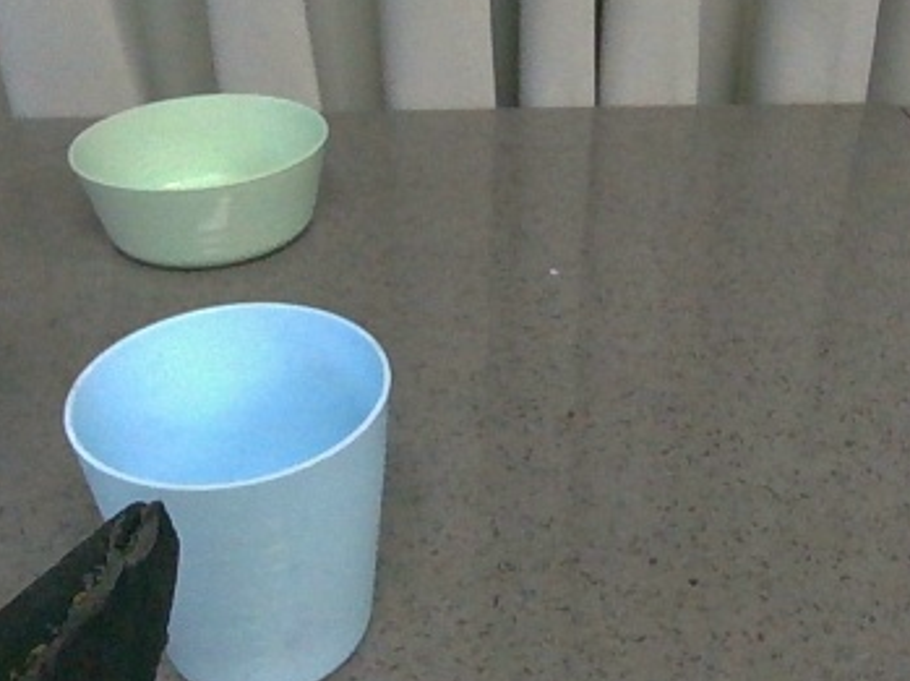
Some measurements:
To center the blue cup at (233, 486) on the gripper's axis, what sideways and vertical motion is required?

Shift 6.0 cm to the left and 7.5 cm down.

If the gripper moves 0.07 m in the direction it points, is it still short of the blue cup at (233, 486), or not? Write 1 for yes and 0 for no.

1

